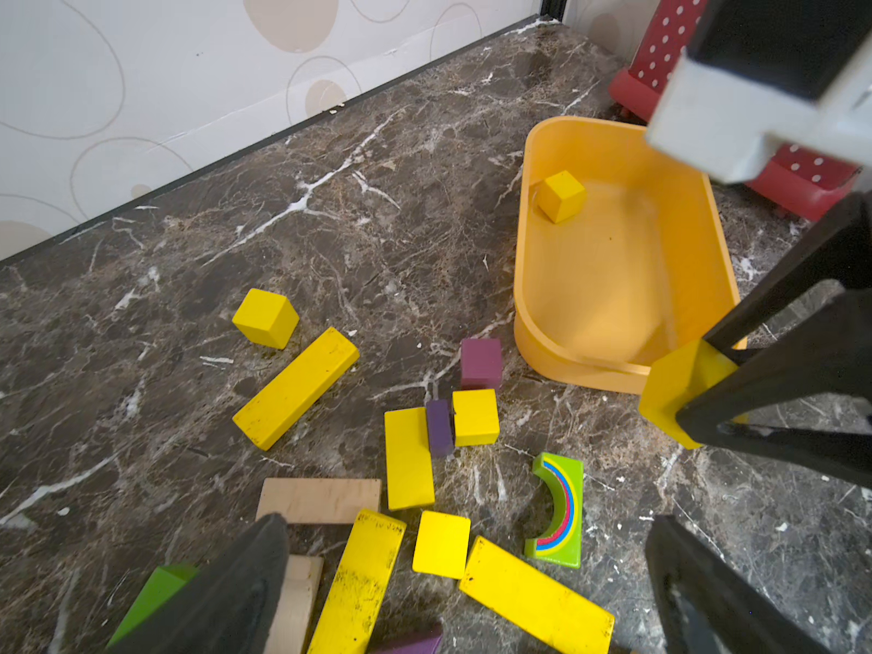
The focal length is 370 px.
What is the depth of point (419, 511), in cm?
24.8
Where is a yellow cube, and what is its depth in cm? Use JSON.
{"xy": [266, 319], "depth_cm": 27.3}
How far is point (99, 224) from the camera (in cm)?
34.0
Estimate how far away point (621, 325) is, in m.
0.322
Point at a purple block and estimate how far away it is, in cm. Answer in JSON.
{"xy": [480, 350], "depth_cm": 27.4}
